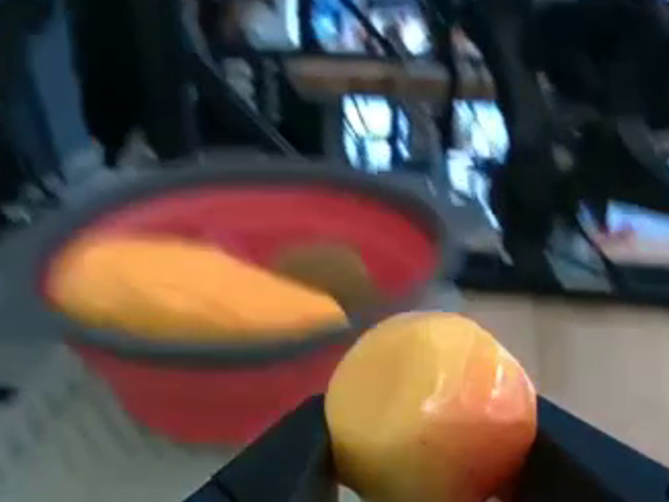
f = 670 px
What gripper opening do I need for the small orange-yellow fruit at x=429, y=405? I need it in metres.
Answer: roughly 0.030 m
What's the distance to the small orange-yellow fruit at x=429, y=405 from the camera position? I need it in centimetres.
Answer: roughly 8.9 cm
